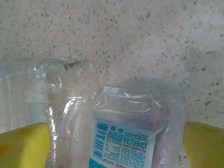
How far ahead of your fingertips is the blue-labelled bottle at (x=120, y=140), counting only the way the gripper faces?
In the pointing direction, the distance still to close between the jaws and the blue-labelled bottle at (x=120, y=140) is 0.8 cm.
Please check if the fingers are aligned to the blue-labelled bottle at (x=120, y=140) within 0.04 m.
Yes
